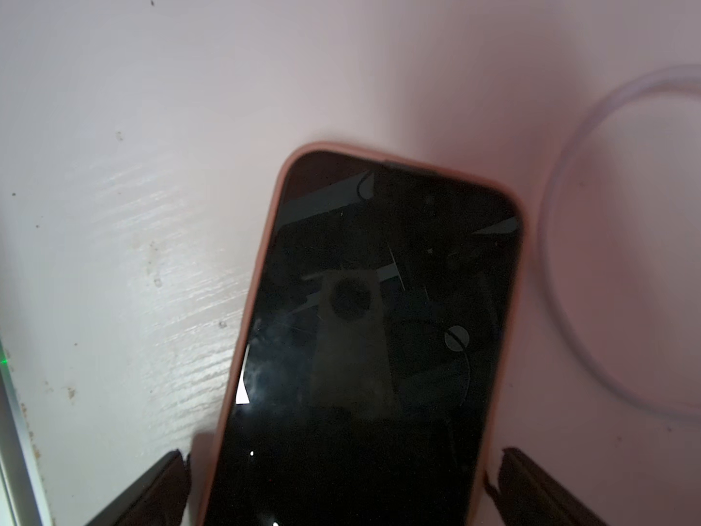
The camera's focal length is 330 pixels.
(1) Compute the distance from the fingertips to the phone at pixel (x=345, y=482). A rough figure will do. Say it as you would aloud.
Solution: Six millimetres.
